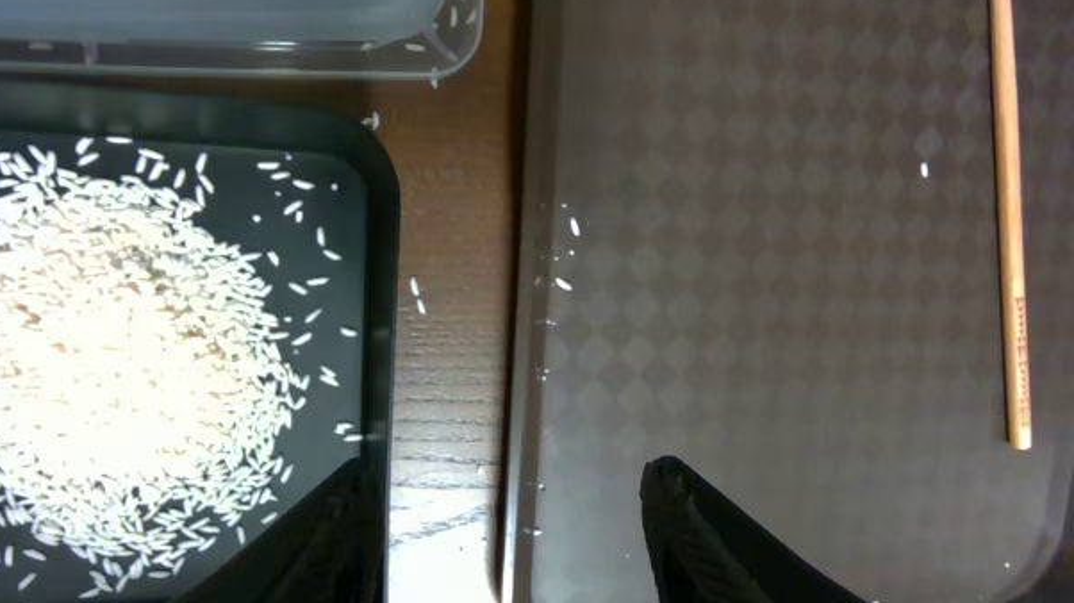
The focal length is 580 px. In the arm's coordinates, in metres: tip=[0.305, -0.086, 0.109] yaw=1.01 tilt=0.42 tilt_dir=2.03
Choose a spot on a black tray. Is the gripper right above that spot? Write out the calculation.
Black tray: pixel (6, 113)
Where the gripper would land: (430, 341)
Offset right in the image ≈ -0.127 m
Offset up in the image ≈ 0.075 m
Image right, in the arm's axes = (cos(yaw), sin(yaw)) = (cos(1.01), sin(1.01)) = (0.532, 0.847)
Image up, in the arm's axes = (-sin(yaw), cos(yaw)) = (-0.847, 0.532)
Move = offset right * image right + offset up * image up = -0.127 * (0.532, 0.847) + 0.075 * (-0.847, 0.532) = (-0.131, -0.068) m
Goal = tip + move = (0.305, -0.086) + (-0.131, -0.068) = (0.174, -0.154) m
Distance to move = sqrt((-0.131)^2 + (-0.068)^2) = 0.148 m
Lined up (within 0.02 m)? 0.148 >= 0.02, so no
